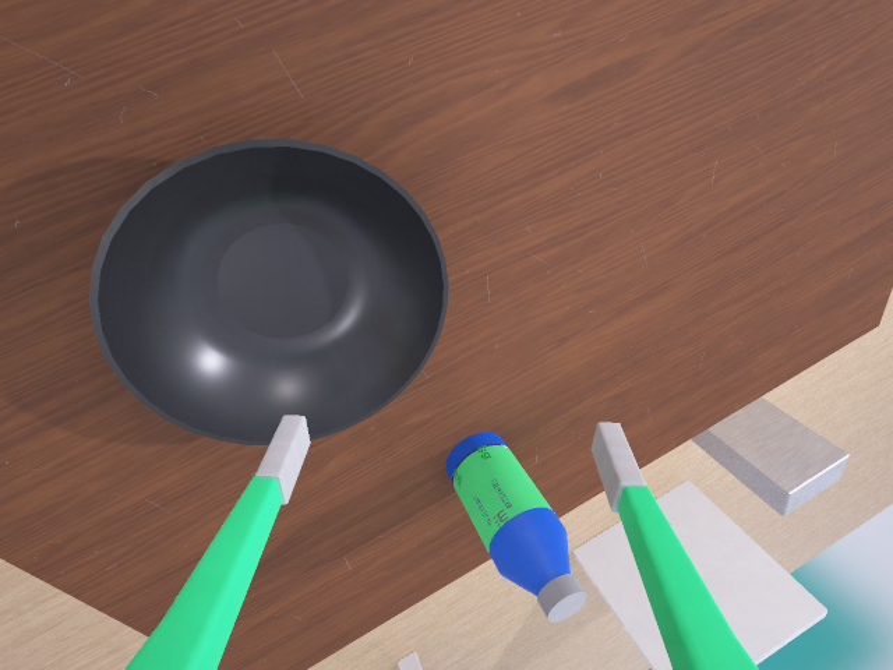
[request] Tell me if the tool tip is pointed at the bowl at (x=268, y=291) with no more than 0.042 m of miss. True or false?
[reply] false
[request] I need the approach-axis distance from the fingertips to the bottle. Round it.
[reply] approx. 0.10 m
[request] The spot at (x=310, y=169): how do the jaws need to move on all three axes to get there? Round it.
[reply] left 0.07 m; up 0.06 m; forward 0.12 m
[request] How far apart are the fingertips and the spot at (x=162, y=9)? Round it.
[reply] approx. 0.21 m
